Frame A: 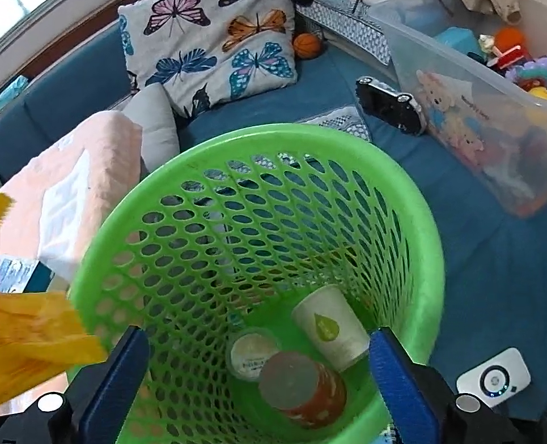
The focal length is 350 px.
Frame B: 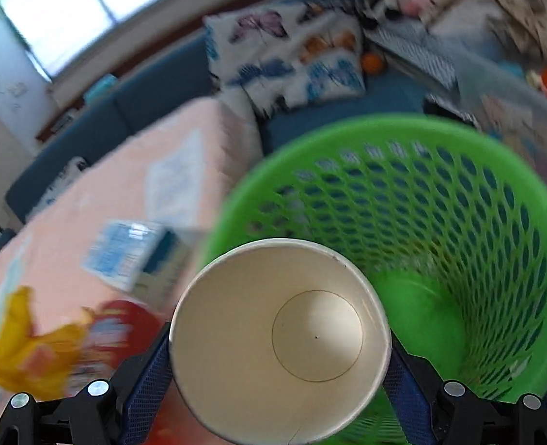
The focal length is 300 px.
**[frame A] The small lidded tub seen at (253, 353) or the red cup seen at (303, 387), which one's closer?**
red cup

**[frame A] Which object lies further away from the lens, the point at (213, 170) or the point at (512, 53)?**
point at (512, 53)

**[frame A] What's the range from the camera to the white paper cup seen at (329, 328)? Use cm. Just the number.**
34.6

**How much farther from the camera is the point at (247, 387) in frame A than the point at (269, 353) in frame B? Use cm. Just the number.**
26.1

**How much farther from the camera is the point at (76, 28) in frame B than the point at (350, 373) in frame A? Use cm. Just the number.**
102.9

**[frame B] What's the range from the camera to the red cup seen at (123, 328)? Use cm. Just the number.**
16.1

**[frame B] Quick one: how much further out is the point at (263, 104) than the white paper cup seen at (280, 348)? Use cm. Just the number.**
87.7

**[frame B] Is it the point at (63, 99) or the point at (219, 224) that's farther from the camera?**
point at (63, 99)

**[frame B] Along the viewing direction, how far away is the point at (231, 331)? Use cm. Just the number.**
10.8

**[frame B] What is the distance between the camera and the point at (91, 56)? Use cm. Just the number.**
148.6

